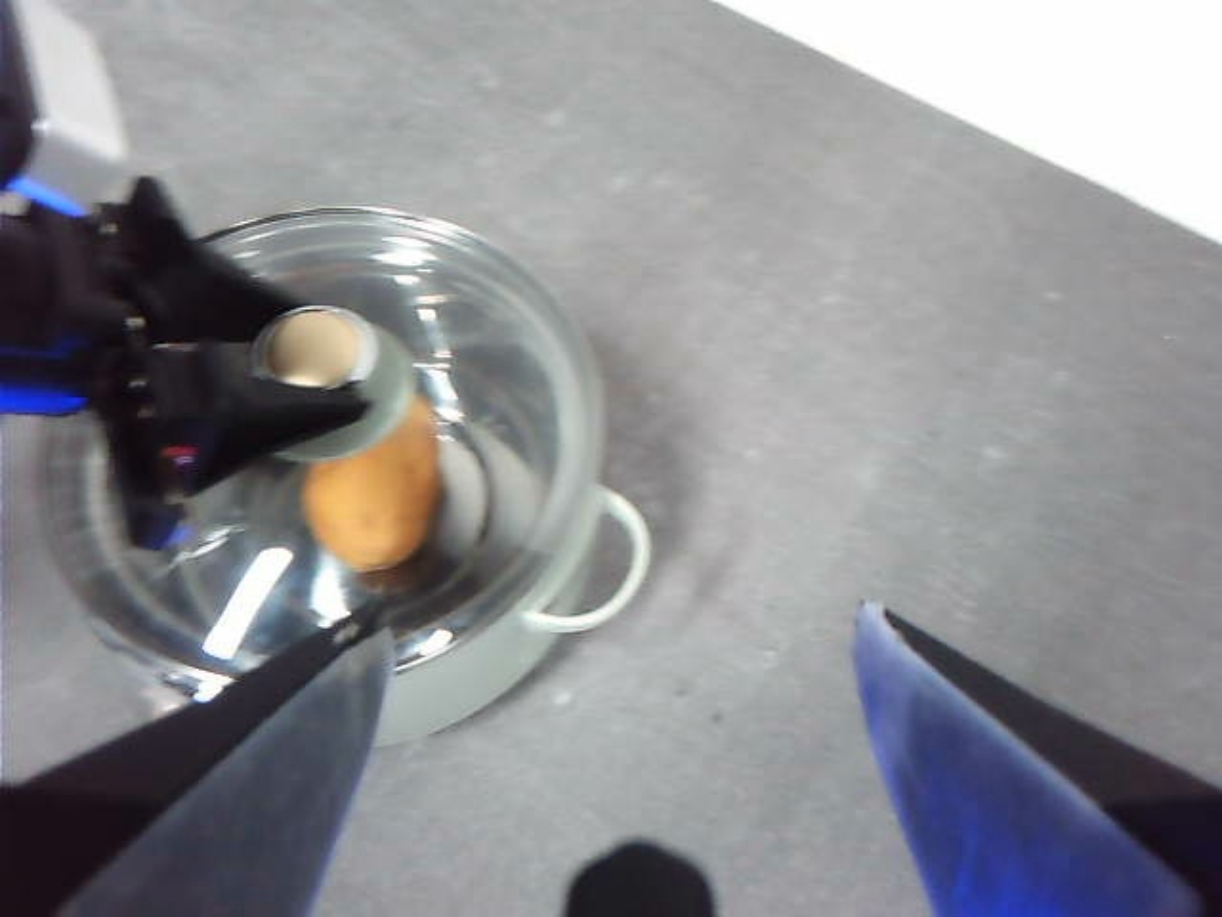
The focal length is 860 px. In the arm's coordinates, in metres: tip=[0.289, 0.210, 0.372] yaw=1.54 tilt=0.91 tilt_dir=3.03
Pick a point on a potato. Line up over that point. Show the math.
Potato: pixel (367, 501)
Going straight down, the gripper lands at: (541, 860)
Gap right in the picture ≈ -0.095 m
Gap up in the picture ≈ 0.143 m
Picture right, in the arm's axes = (cos(yaw), sin(yaw)) = (cos(1.54), sin(1.54)) = (0.031, 1.000)
Picture up, in the arm's axes = (-sin(yaw), cos(yaw)) = (-1.000, 0.031)
Move = gap right × picture right + gap up × picture up = -0.095 × (0.031, 1.000) + 0.143 × (-1.000, 0.031) = (-0.146, -0.091) m
Goal = tip + move = (0.289, 0.210) + (-0.146, -0.091) = (0.143, 0.119) m
Length of the move = √((-0.146)² + (-0.091)²) = 0.172 m
Already lined up (within 0.02 m)? 0.172 ≥ 0.02, so no
